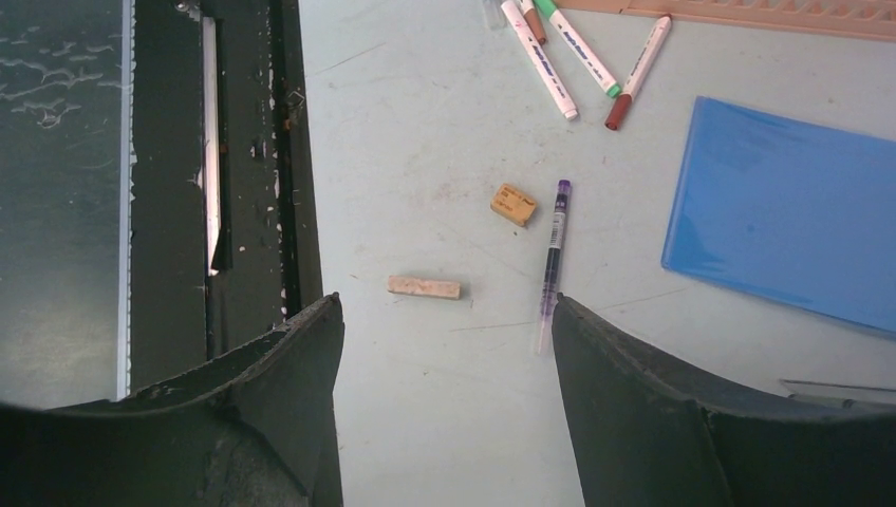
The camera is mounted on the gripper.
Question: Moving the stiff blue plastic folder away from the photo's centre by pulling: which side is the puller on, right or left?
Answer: right

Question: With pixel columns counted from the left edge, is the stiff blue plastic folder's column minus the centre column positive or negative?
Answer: positive

